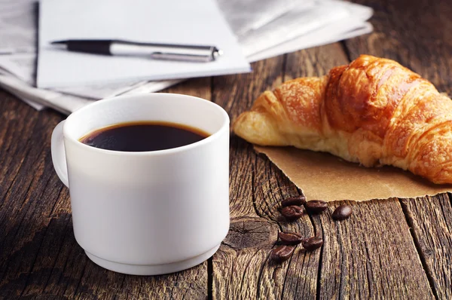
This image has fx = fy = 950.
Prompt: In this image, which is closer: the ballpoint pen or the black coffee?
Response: black coffee

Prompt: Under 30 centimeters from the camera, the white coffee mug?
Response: No

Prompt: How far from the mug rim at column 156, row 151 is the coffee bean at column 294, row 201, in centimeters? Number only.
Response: 12.4

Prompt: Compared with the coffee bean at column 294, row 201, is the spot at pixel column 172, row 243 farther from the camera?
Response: No

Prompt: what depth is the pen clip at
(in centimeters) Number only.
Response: 72.5

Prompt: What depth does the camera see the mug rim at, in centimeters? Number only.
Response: 42.5

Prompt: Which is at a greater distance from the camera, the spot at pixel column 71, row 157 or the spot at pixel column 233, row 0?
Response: spot at pixel column 233, row 0

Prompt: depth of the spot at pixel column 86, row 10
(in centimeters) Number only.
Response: 84.1

